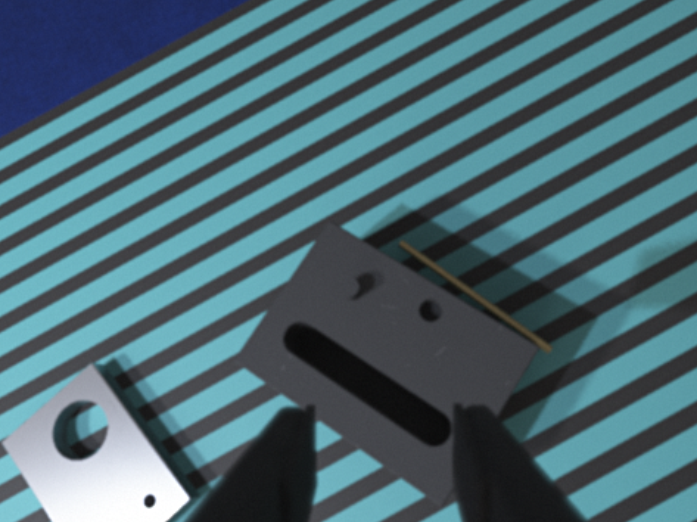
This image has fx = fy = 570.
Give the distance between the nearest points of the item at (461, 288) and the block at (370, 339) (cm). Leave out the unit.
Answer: 0.6
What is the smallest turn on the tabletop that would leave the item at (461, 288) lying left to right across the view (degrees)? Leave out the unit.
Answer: 39
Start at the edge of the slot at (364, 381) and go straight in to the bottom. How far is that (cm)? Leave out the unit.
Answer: 2.2
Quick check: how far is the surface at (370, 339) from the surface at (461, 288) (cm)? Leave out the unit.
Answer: 5.4
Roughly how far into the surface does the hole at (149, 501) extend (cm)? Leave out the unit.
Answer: 0.6
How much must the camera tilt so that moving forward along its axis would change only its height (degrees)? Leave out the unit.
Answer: 20
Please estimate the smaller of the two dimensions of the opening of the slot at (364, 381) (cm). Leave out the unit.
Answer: 1.3
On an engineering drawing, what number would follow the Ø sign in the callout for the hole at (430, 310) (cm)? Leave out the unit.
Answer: 0.9
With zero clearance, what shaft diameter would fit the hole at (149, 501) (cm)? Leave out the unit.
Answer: 0.6
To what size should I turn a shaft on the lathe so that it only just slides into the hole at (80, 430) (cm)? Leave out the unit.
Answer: 2.6
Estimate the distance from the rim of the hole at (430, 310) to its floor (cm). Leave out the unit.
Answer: 0.6
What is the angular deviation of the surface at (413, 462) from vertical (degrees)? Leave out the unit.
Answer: 90
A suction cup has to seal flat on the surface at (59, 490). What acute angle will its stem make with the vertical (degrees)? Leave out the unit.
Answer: 0
